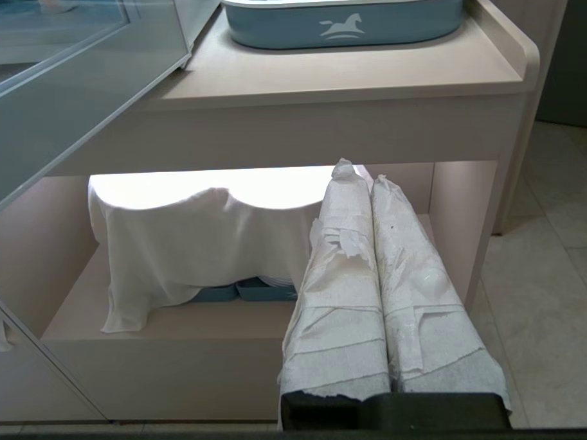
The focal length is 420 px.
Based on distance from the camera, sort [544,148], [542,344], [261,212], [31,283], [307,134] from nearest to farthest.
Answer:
[307,134] < [261,212] < [31,283] < [542,344] < [544,148]

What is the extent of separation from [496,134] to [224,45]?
378 millimetres

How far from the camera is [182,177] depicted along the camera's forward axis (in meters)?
0.778

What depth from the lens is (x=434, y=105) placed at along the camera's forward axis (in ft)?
1.494

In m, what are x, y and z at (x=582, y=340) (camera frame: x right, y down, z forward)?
(0.823, 0.346, 1.112)

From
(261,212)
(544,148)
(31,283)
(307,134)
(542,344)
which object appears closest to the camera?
(307,134)

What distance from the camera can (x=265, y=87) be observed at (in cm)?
47.2

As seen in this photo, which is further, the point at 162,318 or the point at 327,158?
the point at 162,318

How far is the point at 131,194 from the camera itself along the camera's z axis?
776mm

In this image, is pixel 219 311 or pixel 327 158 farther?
pixel 219 311

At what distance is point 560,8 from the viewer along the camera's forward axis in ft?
3.140

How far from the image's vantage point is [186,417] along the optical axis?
1.064m

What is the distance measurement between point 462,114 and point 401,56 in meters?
0.109

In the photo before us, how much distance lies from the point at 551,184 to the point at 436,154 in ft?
4.464

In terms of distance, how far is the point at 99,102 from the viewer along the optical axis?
40.3cm

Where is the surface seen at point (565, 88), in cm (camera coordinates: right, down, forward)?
(122.7, -59.6, 176.6)

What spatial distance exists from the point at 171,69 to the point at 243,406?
79.7 cm

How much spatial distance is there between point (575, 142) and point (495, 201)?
1.566m

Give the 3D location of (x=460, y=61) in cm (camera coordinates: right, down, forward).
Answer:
(19.7, -18.6, 47.3)

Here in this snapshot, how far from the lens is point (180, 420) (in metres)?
1.080

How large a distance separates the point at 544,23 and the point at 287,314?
94.9 centimetres

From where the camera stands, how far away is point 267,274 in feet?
2.660

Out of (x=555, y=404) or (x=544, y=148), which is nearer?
(x=555, y=404)
